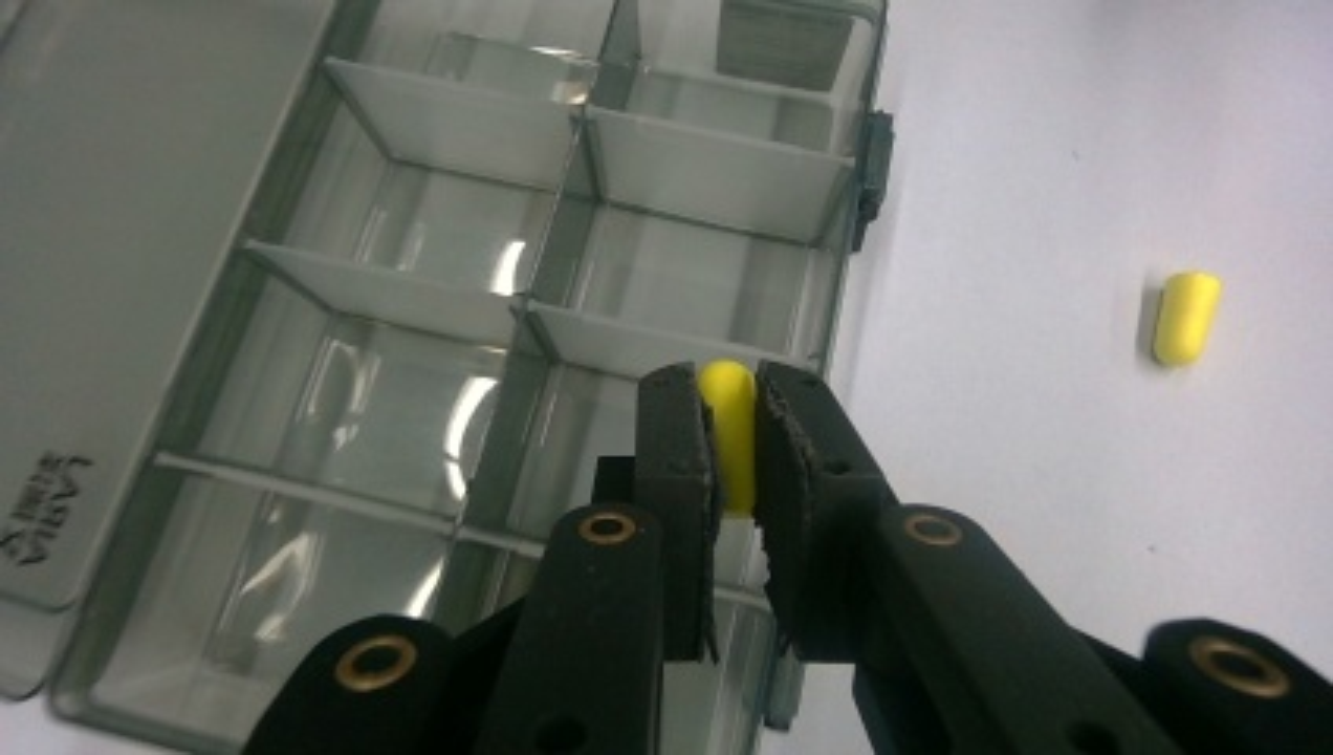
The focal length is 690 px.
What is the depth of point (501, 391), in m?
0.142
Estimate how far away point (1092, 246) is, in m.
0.195
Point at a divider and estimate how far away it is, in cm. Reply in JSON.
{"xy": [457, 117], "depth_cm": 17.1}
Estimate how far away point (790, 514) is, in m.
0.079
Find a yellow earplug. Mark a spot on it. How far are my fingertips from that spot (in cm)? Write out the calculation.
Where the fingertips would meet: at (724, 423), depth: about 11.4 cm
Yellow earplug: at (724, 413), depth: about 9.3 cm
Ahead = object depth - fingertip depth = 9.3 - 11.4 = -2.1 cm
Right of the fingertips: about -0.2 cm
Down from the fingertips: about -0.3 cm
Total distance = sqrt(ahead^2 + right^2 + down^2) = sqrt((-2.1)^2 + (-0.2)^2 + (-0.3)^2) = 2.1 cm
